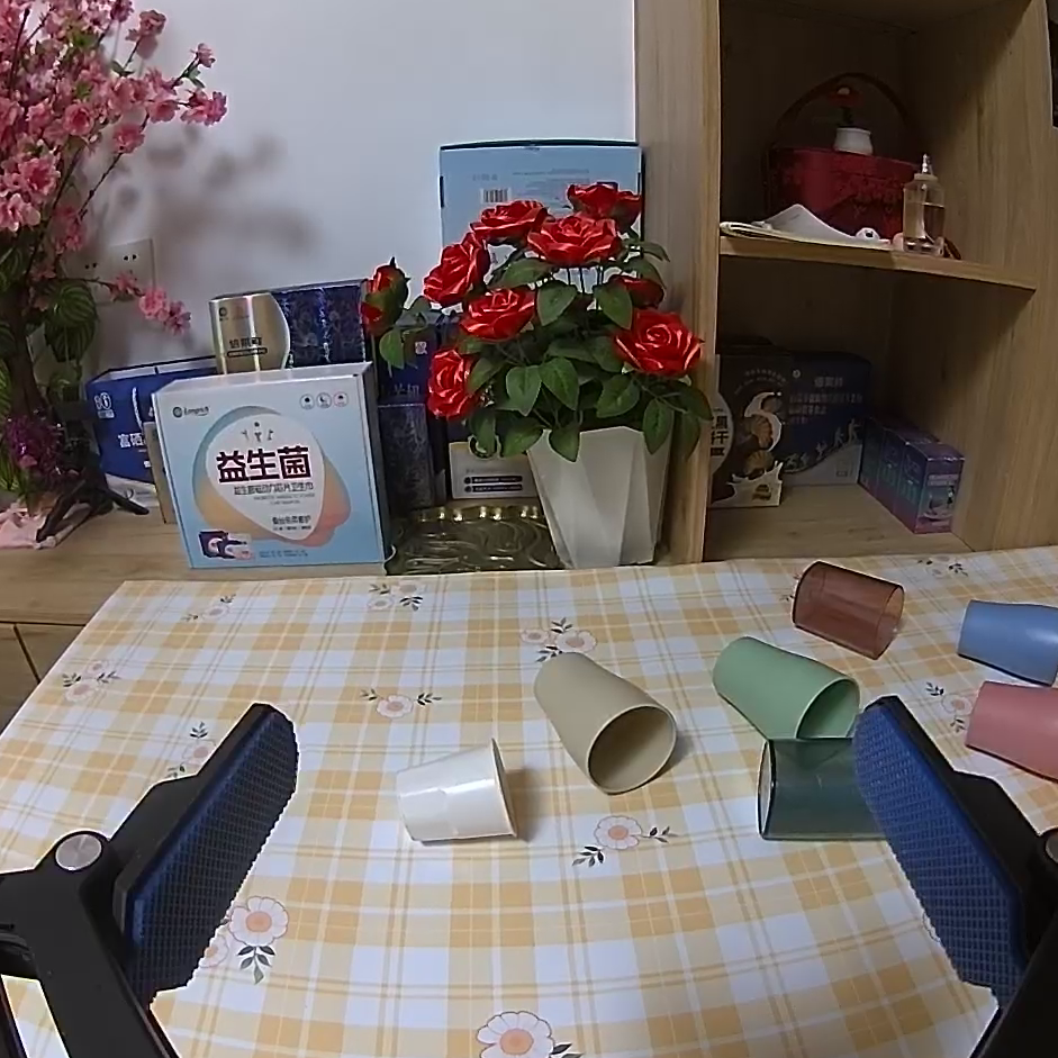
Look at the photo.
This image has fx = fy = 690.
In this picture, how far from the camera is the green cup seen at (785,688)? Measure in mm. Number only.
468
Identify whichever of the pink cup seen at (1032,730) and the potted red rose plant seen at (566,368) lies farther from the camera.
potted red rose plant
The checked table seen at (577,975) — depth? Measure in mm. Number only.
320
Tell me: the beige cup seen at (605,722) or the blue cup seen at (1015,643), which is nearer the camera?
beige cup
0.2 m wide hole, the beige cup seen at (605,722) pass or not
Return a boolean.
True
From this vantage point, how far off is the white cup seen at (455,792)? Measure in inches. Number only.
15.5
